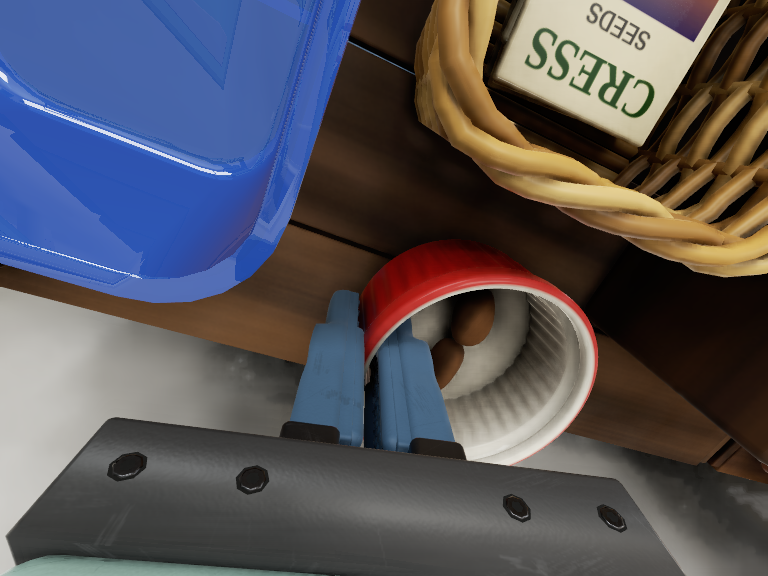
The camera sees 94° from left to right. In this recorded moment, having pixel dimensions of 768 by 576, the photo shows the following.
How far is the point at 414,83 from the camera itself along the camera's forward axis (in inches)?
5.96

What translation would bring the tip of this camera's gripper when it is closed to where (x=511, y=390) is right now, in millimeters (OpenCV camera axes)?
(67, 32, 13)

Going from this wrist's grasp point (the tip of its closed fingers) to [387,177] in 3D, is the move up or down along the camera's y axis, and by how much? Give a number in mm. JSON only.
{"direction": "up", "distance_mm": 67}

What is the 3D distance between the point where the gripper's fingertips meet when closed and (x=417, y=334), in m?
0.025

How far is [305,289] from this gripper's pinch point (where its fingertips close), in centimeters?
5.0

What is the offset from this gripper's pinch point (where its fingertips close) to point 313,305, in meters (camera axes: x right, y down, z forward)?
(-0.030, -0.006, 0.039)

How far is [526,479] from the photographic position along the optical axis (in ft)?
0.216

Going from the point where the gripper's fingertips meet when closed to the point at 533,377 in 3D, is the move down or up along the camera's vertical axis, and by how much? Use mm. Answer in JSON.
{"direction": "down", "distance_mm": 24}

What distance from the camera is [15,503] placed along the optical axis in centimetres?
16.9

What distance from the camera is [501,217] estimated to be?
7.11 inches

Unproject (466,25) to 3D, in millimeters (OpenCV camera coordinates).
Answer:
(17, -55, 75)

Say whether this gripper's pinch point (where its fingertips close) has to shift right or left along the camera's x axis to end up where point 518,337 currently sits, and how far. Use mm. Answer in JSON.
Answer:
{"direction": "right", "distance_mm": 71}

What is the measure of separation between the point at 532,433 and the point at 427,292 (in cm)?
8.5

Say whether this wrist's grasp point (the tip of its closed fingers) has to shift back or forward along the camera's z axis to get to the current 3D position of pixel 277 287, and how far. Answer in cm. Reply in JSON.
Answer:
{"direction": "forward", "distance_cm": 3.2}

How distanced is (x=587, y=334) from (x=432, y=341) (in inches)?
2.49

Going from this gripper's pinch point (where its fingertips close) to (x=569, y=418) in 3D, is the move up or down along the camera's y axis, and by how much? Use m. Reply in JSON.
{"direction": "down", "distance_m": 0.035}

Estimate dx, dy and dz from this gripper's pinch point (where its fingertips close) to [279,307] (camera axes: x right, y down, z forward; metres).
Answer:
(-0.047, -0.005, 0.037)

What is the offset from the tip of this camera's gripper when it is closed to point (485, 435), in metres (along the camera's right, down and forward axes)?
(0.052, 0.049, 0.003)

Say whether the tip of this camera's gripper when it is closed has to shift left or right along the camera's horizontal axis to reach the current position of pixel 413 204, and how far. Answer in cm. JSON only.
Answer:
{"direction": "right", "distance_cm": 2.2}
